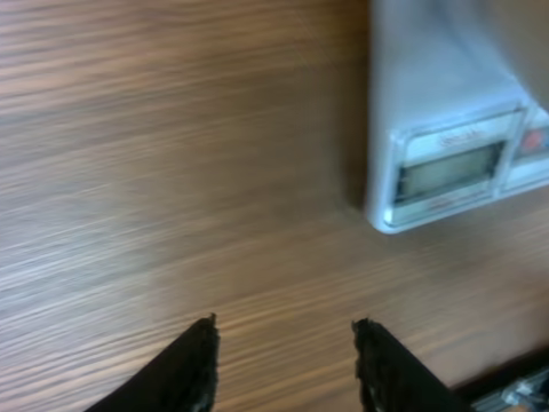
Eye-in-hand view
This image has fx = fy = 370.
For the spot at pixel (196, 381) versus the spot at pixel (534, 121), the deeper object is the spot at pixel (534, 121).
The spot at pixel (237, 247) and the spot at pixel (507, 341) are 31.9 cm apart.
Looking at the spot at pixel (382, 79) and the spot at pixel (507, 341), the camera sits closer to the spot at pixel (382, 79).
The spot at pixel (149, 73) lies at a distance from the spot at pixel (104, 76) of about 1.5 cm.
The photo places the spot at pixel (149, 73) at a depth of 13.5 cm.
